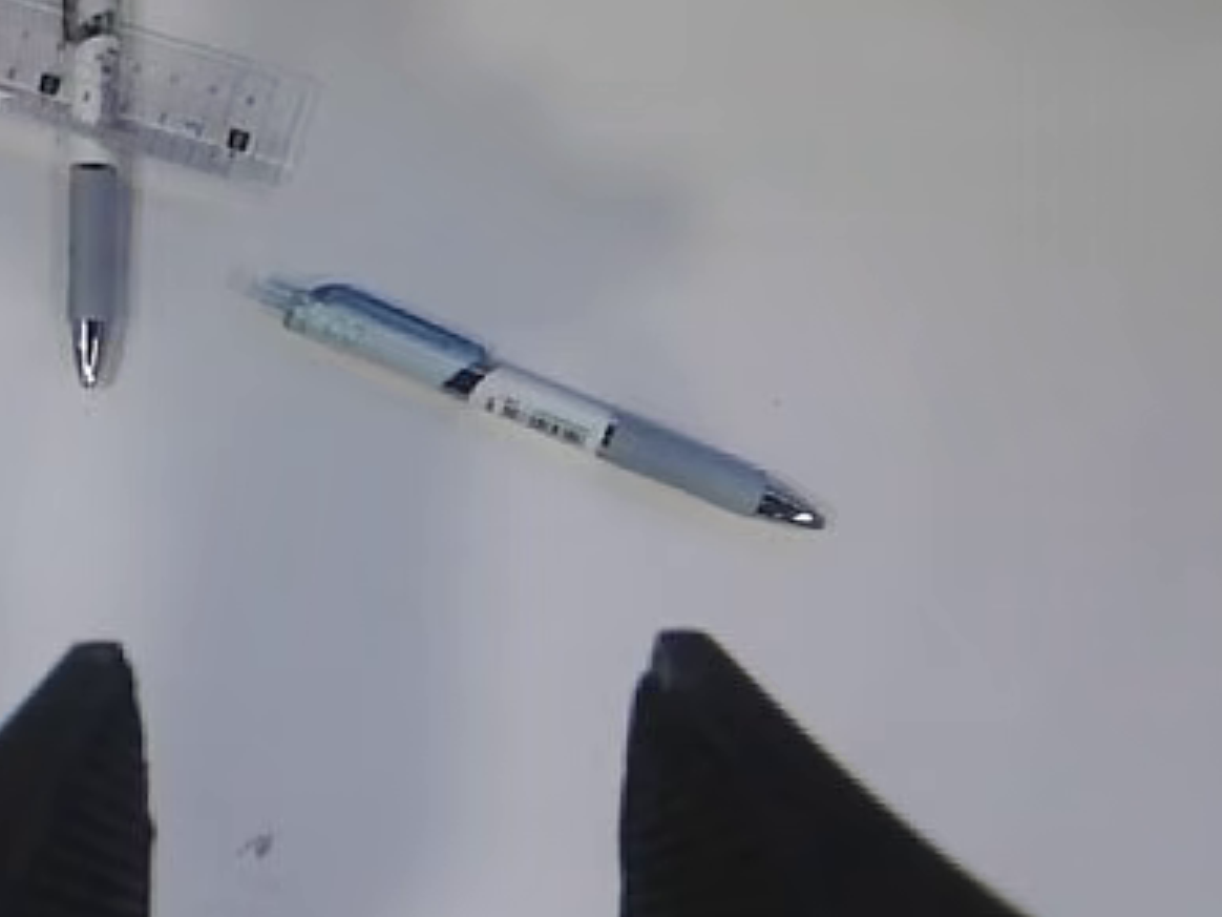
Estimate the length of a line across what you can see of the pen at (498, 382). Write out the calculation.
True size ≈ 14.9 cm
Endpoints: (256, 281), (823, 518)
Apparent size = √((823 − 256)² + (518 − 281)²) = 615 px
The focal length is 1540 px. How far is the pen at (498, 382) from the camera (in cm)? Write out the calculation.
Depth = focal length × true size ÷ apparent size = 1540 × 14.9 ÷ 615 = 37.3 cm
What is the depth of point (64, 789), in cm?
9.3
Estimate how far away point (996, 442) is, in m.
0.376
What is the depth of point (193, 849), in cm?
36.6
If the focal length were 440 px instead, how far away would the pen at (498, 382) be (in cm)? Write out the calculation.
Depth = focal length × true size ÷ apparent size = 440 × 14.9 ÷ 615 = 10.7 cm
